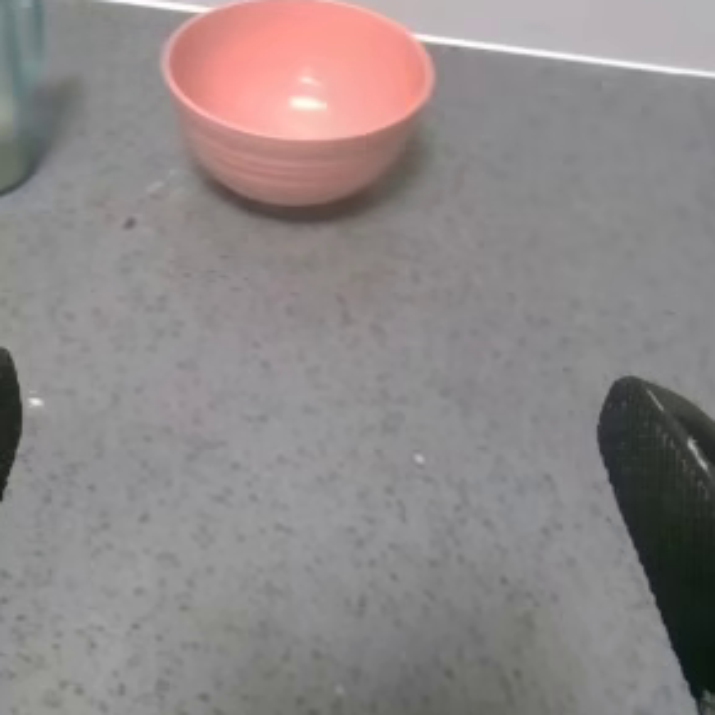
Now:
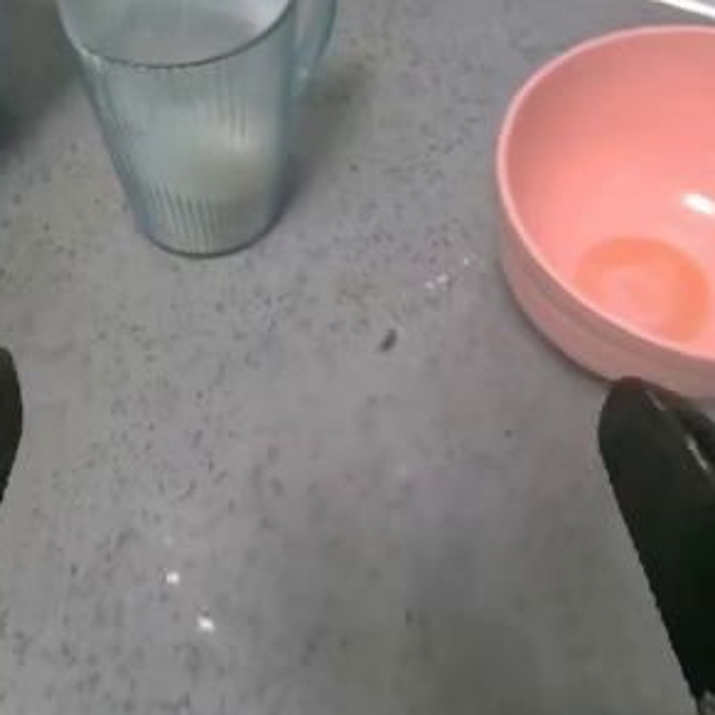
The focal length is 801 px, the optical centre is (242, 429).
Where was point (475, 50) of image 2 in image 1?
[152, 61]
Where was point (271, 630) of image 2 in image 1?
[85, 394]
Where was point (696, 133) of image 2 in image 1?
[294, 65]
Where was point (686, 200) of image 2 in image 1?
[302, 108]
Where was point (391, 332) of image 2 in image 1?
[131, 218]
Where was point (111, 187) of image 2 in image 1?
out of view
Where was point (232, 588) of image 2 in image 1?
[51, 378]
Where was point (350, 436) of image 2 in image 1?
[115, 278]
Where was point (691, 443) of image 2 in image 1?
on the gripper
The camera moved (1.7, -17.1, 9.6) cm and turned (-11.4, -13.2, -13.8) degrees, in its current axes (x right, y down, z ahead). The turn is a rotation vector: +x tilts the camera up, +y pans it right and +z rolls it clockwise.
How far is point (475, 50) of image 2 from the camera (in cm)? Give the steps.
Match in image 1: (152, 61)
Lens distortion: small
Without the rotation = (152, 61) rotated by (11.4, 13.2, 13.8) degrees = (461, -150)
Shift in y = -150 - 50 = -200 px
Pixels from centre = -150 - 429 = -579 px
Depth = (focal length × move down - pixels from centre × move ahead) / shift = (801 × (-17.1) - (-579) × 9.6) / (-200) = (-13697.1 - (-5558.4)) / (-200) = -8138.7 / (-200) = 40.7 cm
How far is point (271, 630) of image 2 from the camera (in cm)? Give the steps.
Match in image 1: (85, 394)
Lens distortion: small
Without the rotation = (85, 394) rotated by (11.4, 13.2, 13.8) degrees = (301, 218)
Shift in y = 218 - 630 = -412 px
Pixels from centre = 218 - 429 = -211 px
Depth = (focal length × move down - pixels from centre × move ahead) / shift = (801 × (-17.1) - (-211) × 9.6) / (-412) = (-13697.1 - (-2025.6)) / (-412) = -11671.5 / (-412) = 28.3 cm
